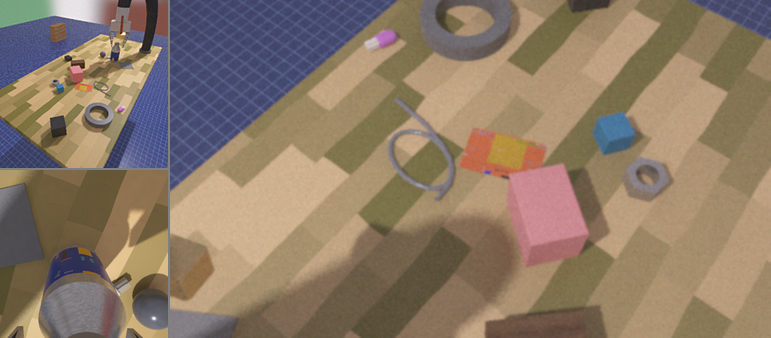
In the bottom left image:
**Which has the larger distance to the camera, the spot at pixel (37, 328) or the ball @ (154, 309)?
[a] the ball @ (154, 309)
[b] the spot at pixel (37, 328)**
b

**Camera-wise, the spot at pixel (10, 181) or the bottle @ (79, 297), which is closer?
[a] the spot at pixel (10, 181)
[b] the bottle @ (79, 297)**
b

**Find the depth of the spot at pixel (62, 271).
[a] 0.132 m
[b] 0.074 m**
a

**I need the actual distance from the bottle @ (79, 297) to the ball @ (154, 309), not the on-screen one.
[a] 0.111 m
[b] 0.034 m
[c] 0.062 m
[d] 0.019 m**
a

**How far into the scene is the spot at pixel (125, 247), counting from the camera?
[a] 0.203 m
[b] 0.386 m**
a

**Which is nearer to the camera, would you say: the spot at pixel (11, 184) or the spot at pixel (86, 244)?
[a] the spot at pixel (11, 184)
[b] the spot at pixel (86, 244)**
a

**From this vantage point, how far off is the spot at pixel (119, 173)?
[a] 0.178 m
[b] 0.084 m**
a

